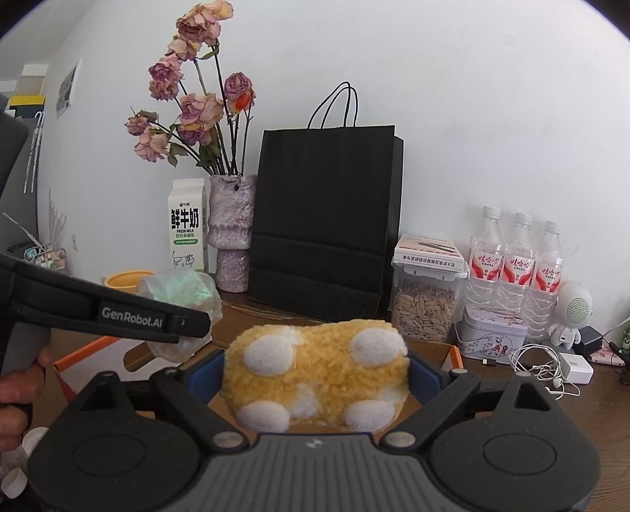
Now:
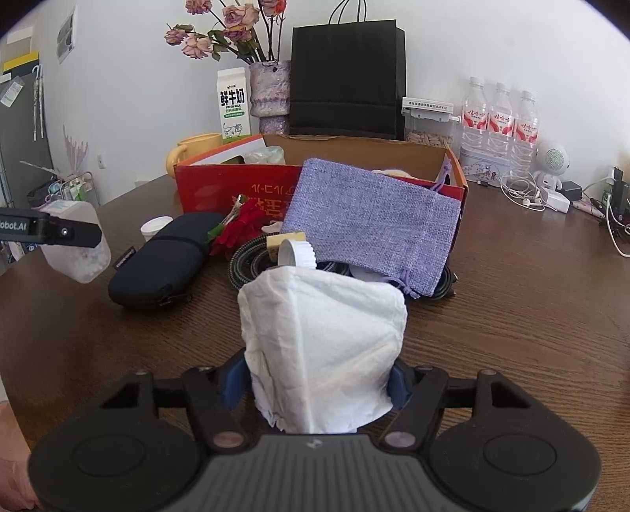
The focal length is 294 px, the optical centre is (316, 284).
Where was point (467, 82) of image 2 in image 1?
[478, 212]
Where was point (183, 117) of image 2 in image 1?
[148, 221]
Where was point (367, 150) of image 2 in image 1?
hidden
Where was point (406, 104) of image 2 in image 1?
[398, 259]
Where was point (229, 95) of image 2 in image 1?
[181, 215]
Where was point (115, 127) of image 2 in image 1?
[89, 210]
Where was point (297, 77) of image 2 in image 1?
[262, 201]
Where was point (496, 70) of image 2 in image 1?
[515, 194]
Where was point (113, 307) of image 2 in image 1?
out of view
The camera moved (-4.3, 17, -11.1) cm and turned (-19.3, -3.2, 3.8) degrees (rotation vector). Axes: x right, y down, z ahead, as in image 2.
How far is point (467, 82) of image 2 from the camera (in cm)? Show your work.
Match in image 1: (478, 212)
Lens distortion: too large to triangulate
Depth ≈ 48.2 cm
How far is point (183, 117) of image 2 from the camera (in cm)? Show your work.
Match in image 1: (148, 221)
Lens distortion: too large to triangulate
Depth ≈ 88.0 cm
